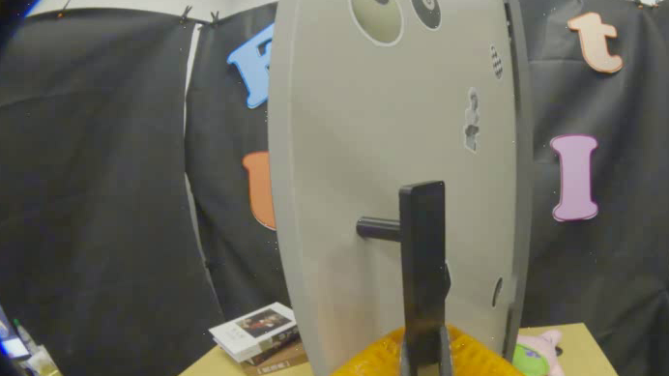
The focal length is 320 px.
* **distance the surface at 596,280 to the surface at 631,122:** 61 centimetres.
* **the surface at 623,318 camera distance:** 64 centimetres.
* **nearer the camera, the surface at 196,322 or the surface at 657,43:** The surface at 657,43.
* **distance from camera to the surface at 631,122:** 64 centimetres.
* **distance camera to the surface at 169,181:** 106 centimetres.
* **measured depth of the surface at 596,280:** 69 centimetres.
